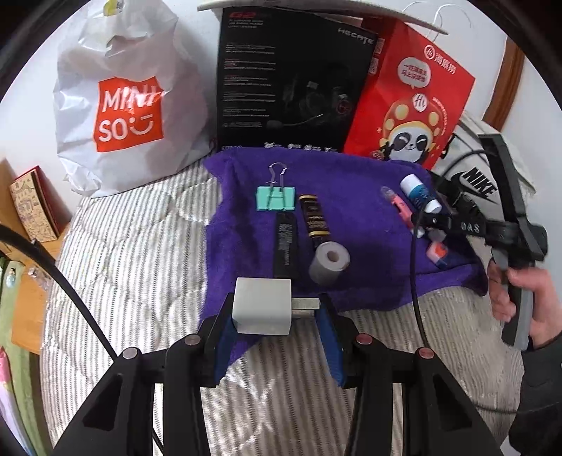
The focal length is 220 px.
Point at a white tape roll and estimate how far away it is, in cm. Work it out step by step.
Location: (330, 260)
Edge pixels: (313, 280), (342, 245)
Apparent size = sqrt((342 - 313)^2 + (280 - 245)^2) = 45 px
Physical size: about 4.1 cm
Depth = focal length * physical size / apparent size = 220 * 4.1 / 45 = 20.0 cm
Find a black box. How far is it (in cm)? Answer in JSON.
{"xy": [291, 72], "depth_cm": 21.4}
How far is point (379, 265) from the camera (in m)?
0.220
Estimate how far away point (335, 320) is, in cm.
9.1
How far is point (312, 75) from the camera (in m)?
0.221
